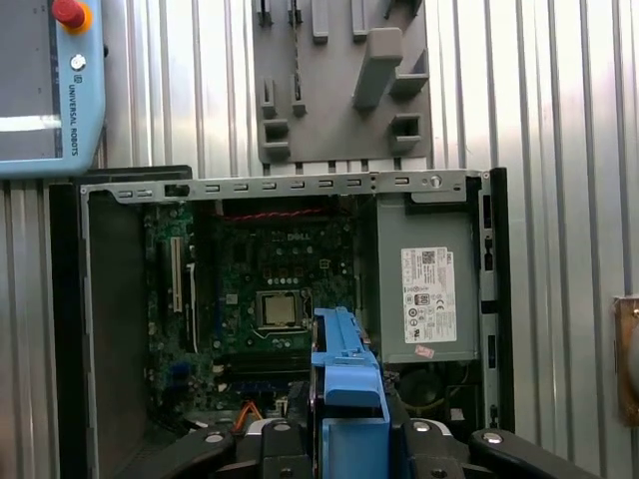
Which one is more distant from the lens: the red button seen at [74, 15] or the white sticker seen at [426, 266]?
I think the red button.
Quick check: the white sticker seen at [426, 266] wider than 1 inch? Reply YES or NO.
YES.
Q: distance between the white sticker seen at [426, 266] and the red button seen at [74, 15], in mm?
Straight line: 449 millimeters.
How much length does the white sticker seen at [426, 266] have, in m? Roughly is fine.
I'd guess 0.08 meters.
